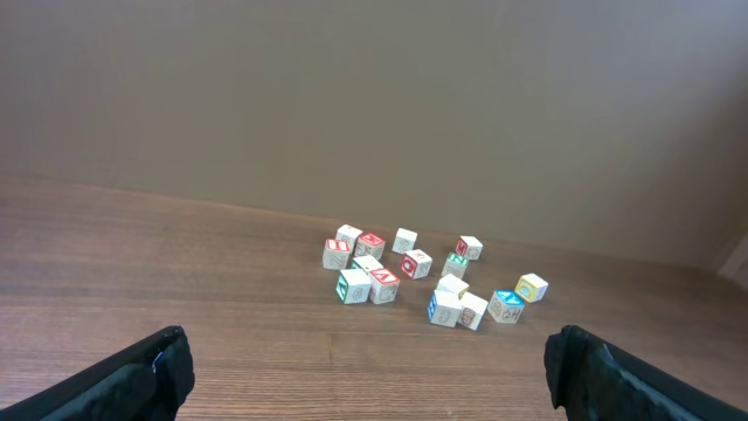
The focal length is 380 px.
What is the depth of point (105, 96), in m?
0.52
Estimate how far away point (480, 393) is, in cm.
37.0
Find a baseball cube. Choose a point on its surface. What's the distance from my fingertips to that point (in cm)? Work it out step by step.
Where the fingertips would meet: pixel (370, 345), depth ~ 9.5 cm
Baseball cube: pixel (505, 304), depth ~ 47.9 cm
Forward = object depth - fingertip depth = 47.9 - 9.5 = 38.4 cm
Right of the fingertips ~ 16.7 cm
Down from the fingertips ~ 8.4 cm
Straight-line distance = sqrt(forward**2 + right**2 + down**2) = sqrt(38.4**2 + 16.7**2 + 8.4**2) = 42.7 cm
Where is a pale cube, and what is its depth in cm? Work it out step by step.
Location: (445, 308)
Opposite edges: (439, 324), (450, 293)
Apparent size = sqrt((450 - 439)**2 + (324 - 293)**2) = 33 px
Real size ~ 3.9 cm
Distance from the camera = focal length * real size / apparent size = 380 * 3.9 / 33 = 44.9 cm
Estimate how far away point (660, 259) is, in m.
0.86
